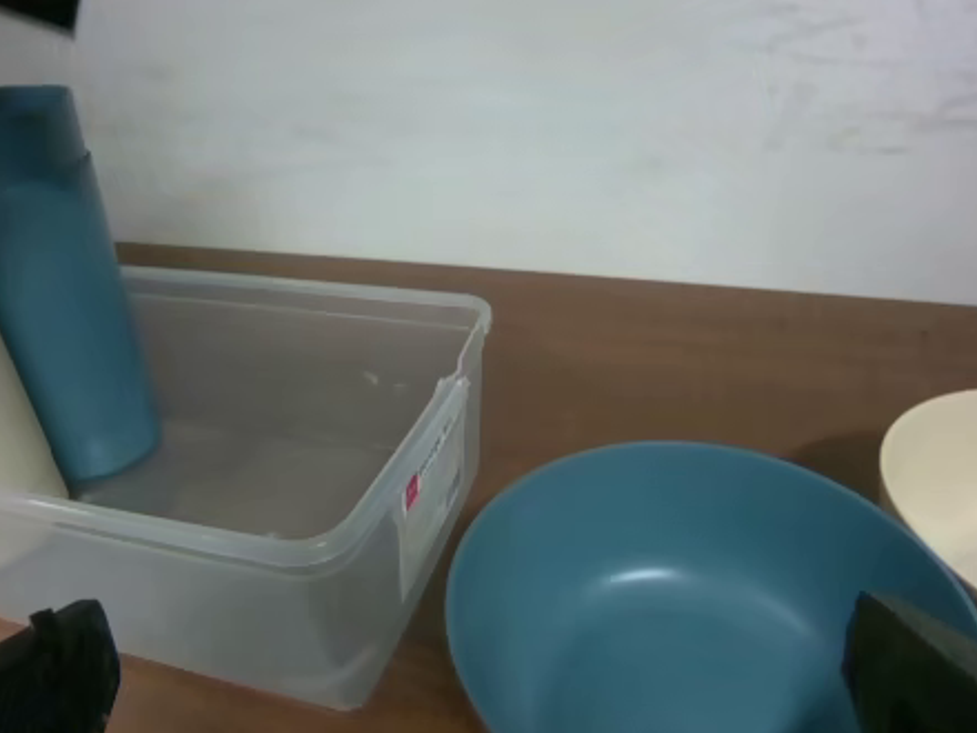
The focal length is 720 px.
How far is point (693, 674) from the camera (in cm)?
27.6
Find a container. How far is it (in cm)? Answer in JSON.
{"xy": [254, 547], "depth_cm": 22.4}
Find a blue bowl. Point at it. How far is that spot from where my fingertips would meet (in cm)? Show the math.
Where the fingertips would meet: at (460, 639), depth ≈ 9.5 cm
Blue bowl: at (662, 569), depth ≈ 31.0 cm
Ahead = object depth - fingertip depth = 31.0 - 9.5 = 21.5 cm
Right of the fingertips ≈ 8.7 cm
Down from the fingertips ≈ 4.9 cm
Total distance = √(ahead² + right² + down²) = √(21.5² + 8.7² + 4.9²) = 23.7 cm
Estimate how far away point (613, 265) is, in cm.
61.8
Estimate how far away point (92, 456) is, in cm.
39.8
